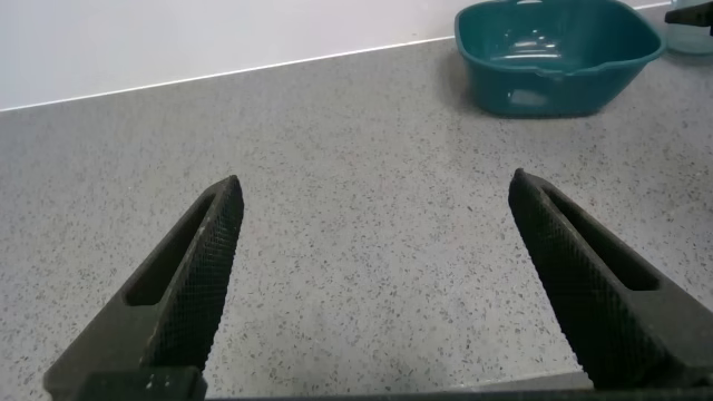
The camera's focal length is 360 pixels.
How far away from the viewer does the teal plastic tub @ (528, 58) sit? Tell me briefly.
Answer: In camera coordinates, the teal plastic tub @ (528, 58) has a depth of 51.8 cm.
